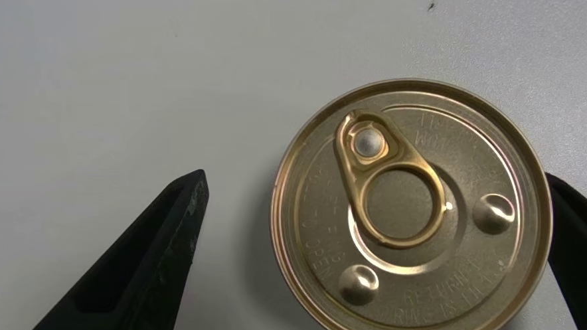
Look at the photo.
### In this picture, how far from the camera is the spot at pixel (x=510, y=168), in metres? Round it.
The spot at pixel (x=510, y=168) sits about 0.10 metres away.

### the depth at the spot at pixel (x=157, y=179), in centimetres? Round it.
About 15 centimetres.

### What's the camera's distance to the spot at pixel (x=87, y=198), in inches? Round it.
The depth is 6 inches.

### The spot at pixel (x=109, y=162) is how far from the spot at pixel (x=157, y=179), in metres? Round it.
The distance is about 0.02 metres.

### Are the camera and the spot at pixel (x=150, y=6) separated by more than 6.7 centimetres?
yes

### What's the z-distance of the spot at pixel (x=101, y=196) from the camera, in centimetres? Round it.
Around 15 centimetres.

